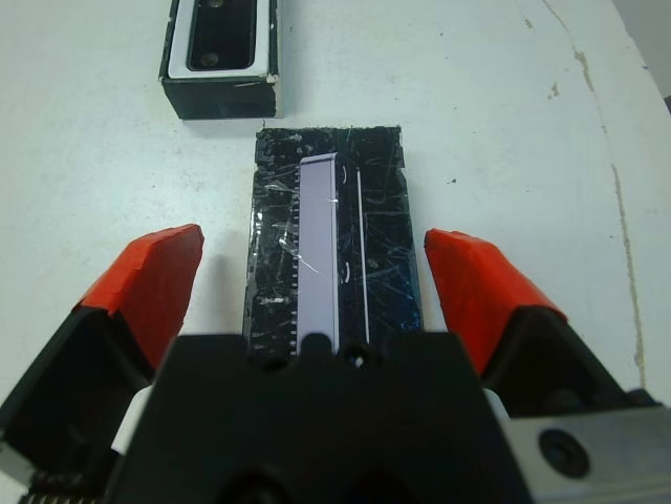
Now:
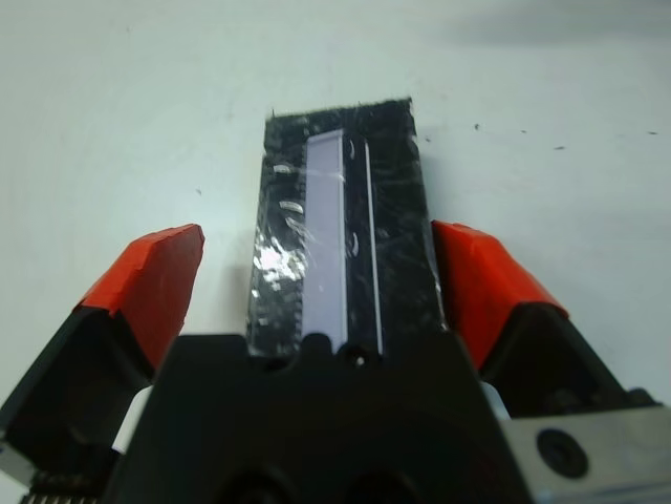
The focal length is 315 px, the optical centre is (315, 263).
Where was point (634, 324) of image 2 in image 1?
[396, 75]
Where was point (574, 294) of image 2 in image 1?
[364, 62]
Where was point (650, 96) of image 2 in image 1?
out of view
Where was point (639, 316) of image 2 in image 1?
[399, 72]
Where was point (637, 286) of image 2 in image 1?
[401, 58]
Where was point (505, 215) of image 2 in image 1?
[331, 25]
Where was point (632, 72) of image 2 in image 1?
out of view
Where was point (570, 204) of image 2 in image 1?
[370, 19]
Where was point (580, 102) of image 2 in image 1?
out of view
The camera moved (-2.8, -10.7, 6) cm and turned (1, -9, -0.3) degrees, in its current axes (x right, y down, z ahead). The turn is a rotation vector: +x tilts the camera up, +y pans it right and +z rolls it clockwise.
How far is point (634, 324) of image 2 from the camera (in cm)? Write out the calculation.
Match in image 1: (396, 75)
Lens distortion: too large to triangulate
Depth by eye ≈ 8.9 cm
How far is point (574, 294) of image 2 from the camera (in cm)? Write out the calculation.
Match in image 1: (364, 62)
Lens distortion: small
With the camera's turn undone = (364, 62) rotated by (-1, 9, 0.3) degrees = (417, 63)
Disparity in y = 63 - 294 = -231 px
Pixels from centre = 63 - 263 = -200 px
Depth = (focal length * move down - pixels from centre * move ahead) / disparity = (315 * (-10.7) - (-200) * 6) / (-231) = (-3370.5 - (-1200)) / (-231) = -2170.5 / (-231) = 9.4 cm
